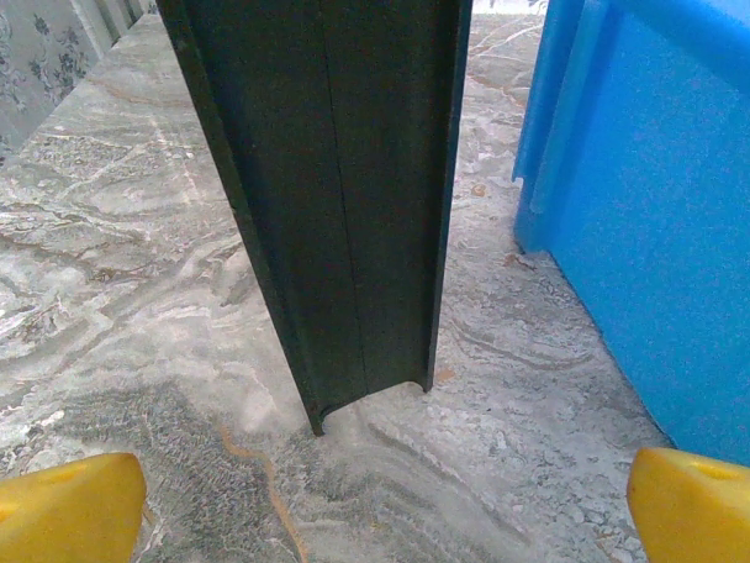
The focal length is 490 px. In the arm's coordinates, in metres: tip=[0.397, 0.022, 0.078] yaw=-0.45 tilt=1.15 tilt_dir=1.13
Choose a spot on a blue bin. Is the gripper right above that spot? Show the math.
Blue bin: pixel (679, 222)
Going straight down, the gripper lands at: (388, 553)
Gap right in the image ≈ 0.077 m
Gap up in the image ≈ 0.062 m
Image right, in the arm's axes = (cos(yaw), sin(yaw)) = (cos(-0.45), sin(-0.45)) = (0.900, -0.435)
Image up, in the arm's axes = (-sin(yaw), cos(yaw)) = (0.435, 0.900)
Move = gap right × image right + gap up × image up = 0.077 × (0.900, -0.435) + 0.062 × (0.435, 0.900) = (0.096, 0.022) m
Target = tip + move = (0.397, 0.022) + (0.096, 0.022) = (0.493, 0.044) m
Distance to move = √(0.096² + 0.022²) = 0.098 m
Lined up (within 0.02 m)? 0.098 ≥ 0.02, so no
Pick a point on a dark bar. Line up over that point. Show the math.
Dark bar: pixel (333, 185)
Going straight down, the gripper lands at: (388, 553)
Gap right in the image ≈ -0.008 m
Gap up in the image ≈ 0.042 m
Image right, in the arm's axes = (cos(yaw), sin(yaw)) = (cos(-0.45), sin(-0.45)) = (0.900, -0.435)
Image up, in the arm's axes = (-sin(yaw), cos(yaw)) = (0.435, 0.900)
Move = gap right × image right + gap up × image up = -0.008 × (0.900, -0.435) + 0.042 × (0.435, 0.900) = (0.011, 0.041) m
Target = tip + move = (0.397, 0.022) + (0.011, 0.041) = (0.408, 0.063) m
Distance to move = √(0.011² + 0.041²) = 0.042 m
Lined up before the move (within 0.02 m)? 0.042 ≥ 0.02, so no
